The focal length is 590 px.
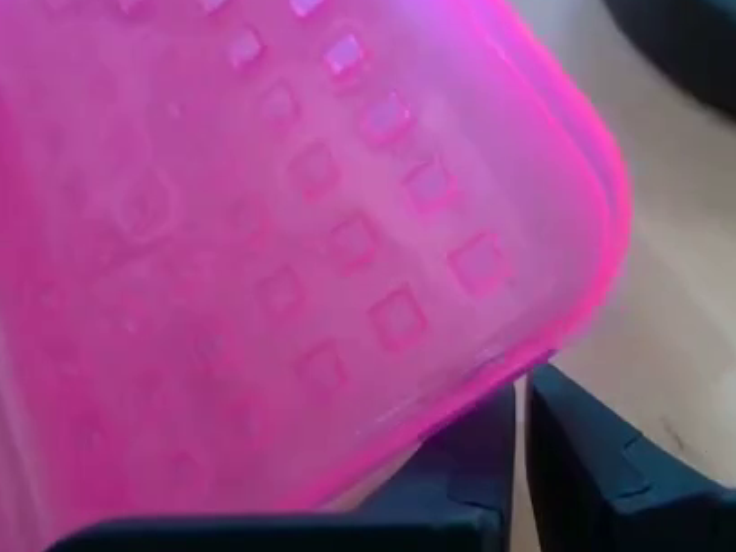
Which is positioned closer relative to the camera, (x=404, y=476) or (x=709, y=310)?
(x=404, y=476)

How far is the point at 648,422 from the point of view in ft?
0.365

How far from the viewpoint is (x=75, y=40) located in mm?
179

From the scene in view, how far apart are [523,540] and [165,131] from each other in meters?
0.131

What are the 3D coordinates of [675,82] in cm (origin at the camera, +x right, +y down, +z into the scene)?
(7.7, -4.9, 14.0)

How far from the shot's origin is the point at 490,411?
8.1cm

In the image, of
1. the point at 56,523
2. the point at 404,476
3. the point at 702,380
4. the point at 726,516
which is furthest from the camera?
the point at 56,523

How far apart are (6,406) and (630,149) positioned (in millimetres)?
159

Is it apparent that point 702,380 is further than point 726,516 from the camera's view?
Yes

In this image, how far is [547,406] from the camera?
8.1 centimetres

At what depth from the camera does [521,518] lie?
0.110m

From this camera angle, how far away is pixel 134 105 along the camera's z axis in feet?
0.550

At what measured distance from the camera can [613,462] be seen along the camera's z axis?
0.207 feet

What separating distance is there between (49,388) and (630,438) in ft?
0.434

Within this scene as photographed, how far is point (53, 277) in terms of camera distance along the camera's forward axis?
158mm

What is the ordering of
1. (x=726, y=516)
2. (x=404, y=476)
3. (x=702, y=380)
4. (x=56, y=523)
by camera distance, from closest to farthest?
1. (x=726, y=516)
2. (x=404, y=476)
3. (x=702, y=380)
4. (x=56, y=523)

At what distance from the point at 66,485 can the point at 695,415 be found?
135 mm

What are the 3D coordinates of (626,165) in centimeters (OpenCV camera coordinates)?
(6.2, -2.6, 13.4)

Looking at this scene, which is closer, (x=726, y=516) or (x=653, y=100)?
(x=726, y=516)

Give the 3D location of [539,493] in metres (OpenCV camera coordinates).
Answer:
(0.025, 0.032, 0.082)

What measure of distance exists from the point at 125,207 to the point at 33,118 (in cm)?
4.2

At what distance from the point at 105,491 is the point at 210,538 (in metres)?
0.113

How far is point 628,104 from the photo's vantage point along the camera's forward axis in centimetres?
14.0
